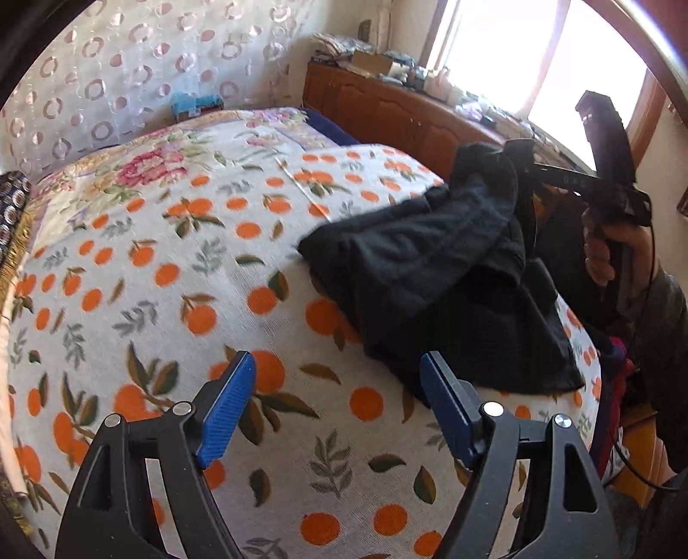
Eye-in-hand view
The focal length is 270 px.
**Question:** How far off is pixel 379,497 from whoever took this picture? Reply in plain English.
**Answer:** Approximately 106 millimetres.

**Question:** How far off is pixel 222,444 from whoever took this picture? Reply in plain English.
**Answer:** Approximately 70 millimetres.

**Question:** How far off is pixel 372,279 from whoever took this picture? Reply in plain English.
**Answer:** Approximately 142 millimetres.

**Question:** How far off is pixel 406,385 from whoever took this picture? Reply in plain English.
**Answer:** Approximately 150 millimetres.

